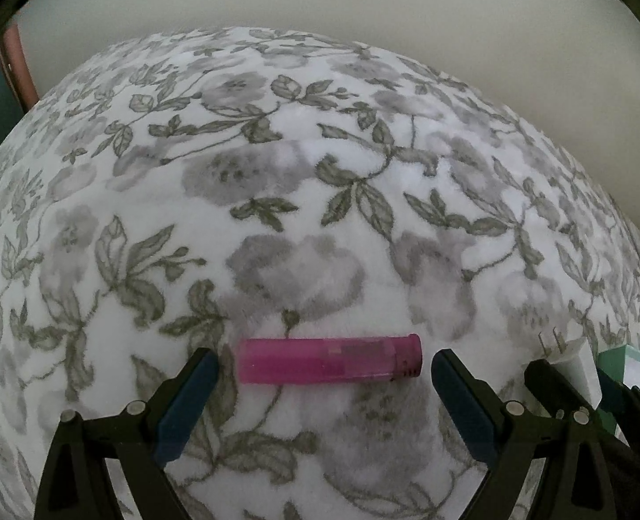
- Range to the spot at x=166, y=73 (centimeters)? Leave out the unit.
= 21.7
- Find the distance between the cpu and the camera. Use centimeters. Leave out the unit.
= not in view
